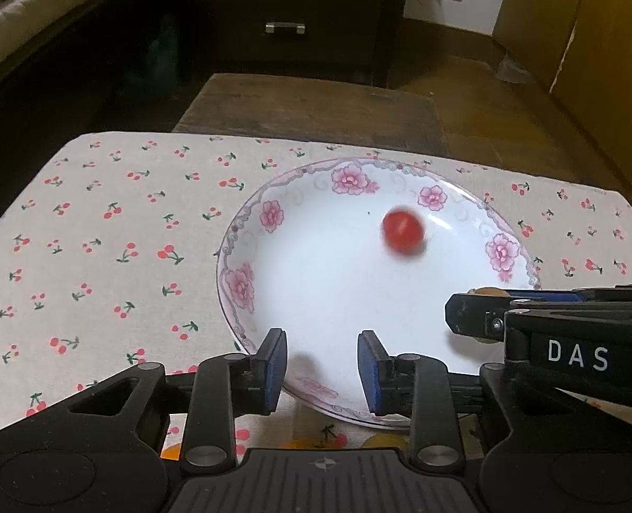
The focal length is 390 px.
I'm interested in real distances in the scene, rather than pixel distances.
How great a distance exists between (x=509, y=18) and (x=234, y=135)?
1.214 metres

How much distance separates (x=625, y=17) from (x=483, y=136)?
1.643ft

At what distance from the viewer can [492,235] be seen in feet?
0.806

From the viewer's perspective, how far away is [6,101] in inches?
11.69

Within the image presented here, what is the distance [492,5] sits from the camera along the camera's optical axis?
1087mm

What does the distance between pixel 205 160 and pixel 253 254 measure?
0.413 ft

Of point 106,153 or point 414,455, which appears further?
point 106,153

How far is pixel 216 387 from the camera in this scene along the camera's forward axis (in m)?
0.090

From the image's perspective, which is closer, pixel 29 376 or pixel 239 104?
pixel 29 376

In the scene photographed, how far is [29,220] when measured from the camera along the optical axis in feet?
0.823

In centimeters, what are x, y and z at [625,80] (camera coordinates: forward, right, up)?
(60.7, 68.5, 38.7)

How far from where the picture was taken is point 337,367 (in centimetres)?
20.1

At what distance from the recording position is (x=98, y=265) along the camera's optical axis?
0.767ft

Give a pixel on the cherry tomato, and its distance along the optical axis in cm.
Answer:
(402, 230), 24.6 cm

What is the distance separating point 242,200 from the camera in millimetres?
286

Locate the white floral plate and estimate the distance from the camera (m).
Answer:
(242, 283), 0.212 m

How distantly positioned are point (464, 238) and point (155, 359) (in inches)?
8.28

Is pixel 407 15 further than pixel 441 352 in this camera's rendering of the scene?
Yes

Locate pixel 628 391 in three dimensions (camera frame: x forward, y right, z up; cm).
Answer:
(6.3, 6.8, -3.0)

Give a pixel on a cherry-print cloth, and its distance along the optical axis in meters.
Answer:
(78, 262), 0.233 meters
